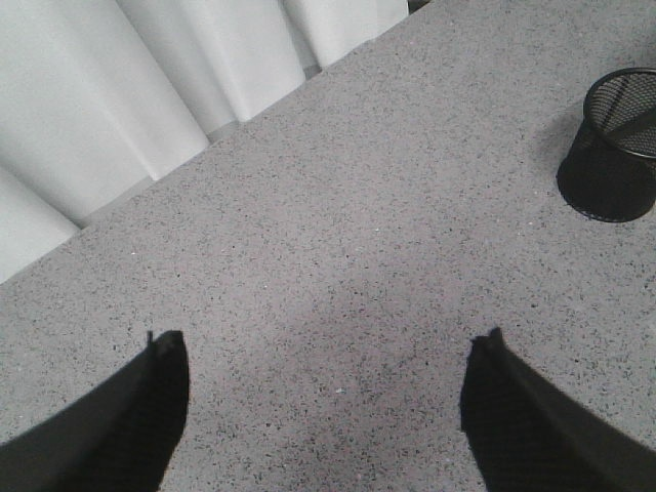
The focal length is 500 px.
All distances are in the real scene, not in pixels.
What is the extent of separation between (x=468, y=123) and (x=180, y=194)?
0.301 meters

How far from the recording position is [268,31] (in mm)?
489

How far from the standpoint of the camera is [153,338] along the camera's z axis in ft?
1.450

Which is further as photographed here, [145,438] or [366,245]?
[366,245]

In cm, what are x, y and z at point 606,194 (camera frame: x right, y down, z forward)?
(23.6, -2.7, 43.4)

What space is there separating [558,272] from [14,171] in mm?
477

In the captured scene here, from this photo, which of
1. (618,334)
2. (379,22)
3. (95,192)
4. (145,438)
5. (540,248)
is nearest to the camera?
(145,438)

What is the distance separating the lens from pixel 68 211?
511 millimetres

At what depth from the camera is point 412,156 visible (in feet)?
1.649

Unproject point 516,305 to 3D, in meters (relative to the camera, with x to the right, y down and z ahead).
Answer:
(0.154, 0.066, 0.417)

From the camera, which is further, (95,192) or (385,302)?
(95,192)

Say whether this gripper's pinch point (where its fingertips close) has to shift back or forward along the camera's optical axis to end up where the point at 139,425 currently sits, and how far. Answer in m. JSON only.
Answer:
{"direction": "back", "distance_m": 0.031}

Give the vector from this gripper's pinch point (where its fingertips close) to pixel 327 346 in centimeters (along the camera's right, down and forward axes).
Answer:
(-0.1, 6.8, 30.4)

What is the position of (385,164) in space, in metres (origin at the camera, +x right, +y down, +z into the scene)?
(0.057, -0.061, 0.502)

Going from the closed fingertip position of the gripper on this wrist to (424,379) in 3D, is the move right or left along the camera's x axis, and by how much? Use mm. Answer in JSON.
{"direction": "right", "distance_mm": 76}

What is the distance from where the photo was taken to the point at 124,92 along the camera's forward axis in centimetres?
42.3

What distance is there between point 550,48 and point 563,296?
28.5 cm

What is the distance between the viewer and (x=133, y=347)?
0.442 meters

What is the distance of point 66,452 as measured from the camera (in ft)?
0.220

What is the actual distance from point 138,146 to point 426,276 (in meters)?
0.290

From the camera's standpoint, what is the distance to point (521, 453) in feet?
0.284

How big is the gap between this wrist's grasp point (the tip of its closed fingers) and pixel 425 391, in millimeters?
302

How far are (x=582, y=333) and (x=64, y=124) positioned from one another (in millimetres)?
459

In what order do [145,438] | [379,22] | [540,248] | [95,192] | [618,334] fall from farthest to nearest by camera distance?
[379,22] → [95,192] → [540,248] → [618,334] → [145,438]

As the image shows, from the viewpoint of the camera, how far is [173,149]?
1.673 ft

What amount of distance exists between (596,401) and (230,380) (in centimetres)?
28.0

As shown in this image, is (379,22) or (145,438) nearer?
(145,438)
